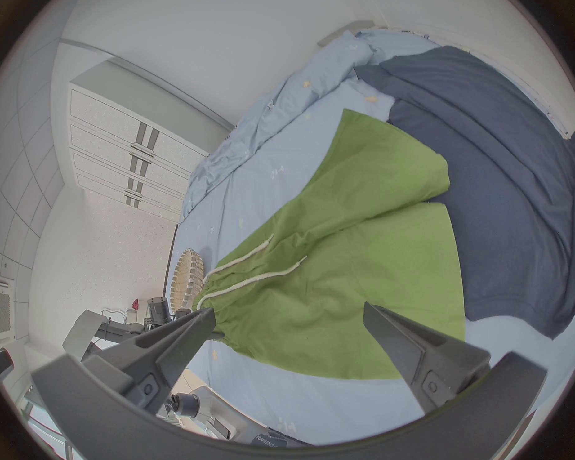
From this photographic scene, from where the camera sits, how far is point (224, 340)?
355mm

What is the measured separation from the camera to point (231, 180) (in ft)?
2.276

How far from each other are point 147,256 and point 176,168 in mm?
1716

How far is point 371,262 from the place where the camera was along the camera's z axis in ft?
0.709

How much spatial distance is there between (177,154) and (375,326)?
1.645m

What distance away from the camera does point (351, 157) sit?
0.894 ft

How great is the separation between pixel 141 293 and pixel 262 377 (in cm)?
318.3

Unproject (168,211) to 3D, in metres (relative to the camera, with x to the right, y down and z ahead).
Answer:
(-1.620, -0.250, 1.871)

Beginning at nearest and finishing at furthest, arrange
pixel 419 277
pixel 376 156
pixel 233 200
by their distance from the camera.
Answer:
pixel 419 277
pixel 376 156
pixel 233 200

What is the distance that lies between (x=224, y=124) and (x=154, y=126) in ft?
2.391

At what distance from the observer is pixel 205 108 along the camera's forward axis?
4.054ft

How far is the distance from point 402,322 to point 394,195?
17.8 centimetres

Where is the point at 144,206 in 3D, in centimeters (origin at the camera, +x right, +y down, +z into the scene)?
(-191.4, -31.7, 168.7)

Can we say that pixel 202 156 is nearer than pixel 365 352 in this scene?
No

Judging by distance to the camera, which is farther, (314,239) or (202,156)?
(202,156)

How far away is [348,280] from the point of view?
233mm

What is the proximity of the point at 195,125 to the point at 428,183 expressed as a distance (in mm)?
1675

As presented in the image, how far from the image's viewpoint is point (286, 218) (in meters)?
0.263

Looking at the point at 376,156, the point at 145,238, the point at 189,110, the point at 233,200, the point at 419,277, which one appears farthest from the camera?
the point at 145,238

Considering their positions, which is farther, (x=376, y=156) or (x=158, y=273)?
(x=158, y=273)

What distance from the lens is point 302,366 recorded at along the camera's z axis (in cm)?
22.4

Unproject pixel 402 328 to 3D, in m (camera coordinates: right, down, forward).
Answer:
(0.052, 0.044, 0.055)

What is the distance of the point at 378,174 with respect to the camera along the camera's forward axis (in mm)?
207
